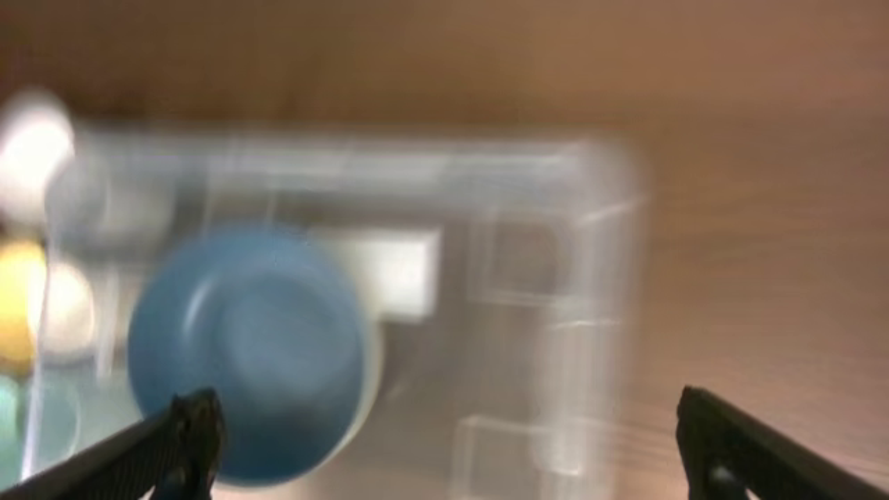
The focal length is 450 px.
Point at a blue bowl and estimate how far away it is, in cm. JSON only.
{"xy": [247, 325], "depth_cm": 39.6}
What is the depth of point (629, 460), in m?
0.335
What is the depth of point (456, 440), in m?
0.371
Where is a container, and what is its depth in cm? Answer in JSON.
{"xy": [486, 428], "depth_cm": 36.5}
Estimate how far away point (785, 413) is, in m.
0.310
